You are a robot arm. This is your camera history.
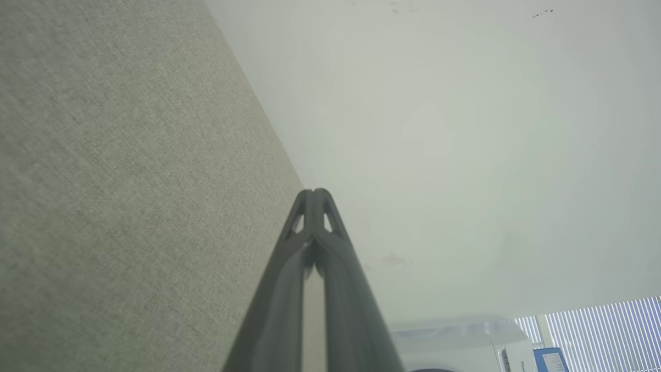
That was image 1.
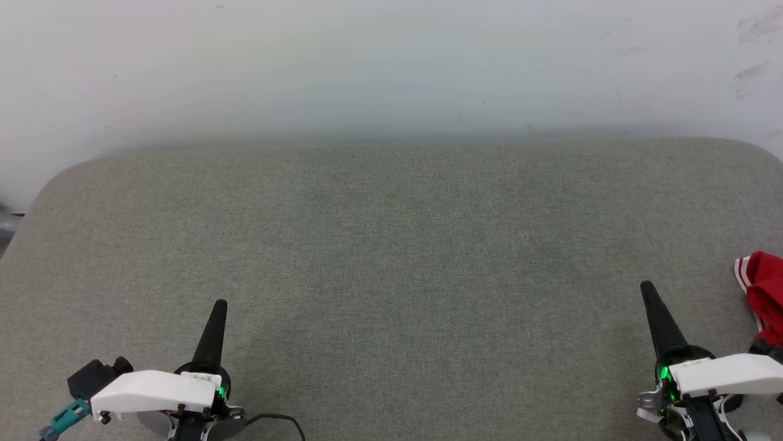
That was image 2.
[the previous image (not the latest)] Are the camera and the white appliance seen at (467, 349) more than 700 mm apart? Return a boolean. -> True
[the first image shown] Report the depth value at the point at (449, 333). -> 1147 mm.
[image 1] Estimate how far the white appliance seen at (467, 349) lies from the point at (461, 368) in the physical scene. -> 82 mm.
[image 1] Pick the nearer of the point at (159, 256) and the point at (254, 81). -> The point at (159, 256).
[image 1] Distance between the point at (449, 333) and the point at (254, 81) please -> 1225 mm.
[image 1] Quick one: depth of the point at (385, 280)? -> 972 mm.
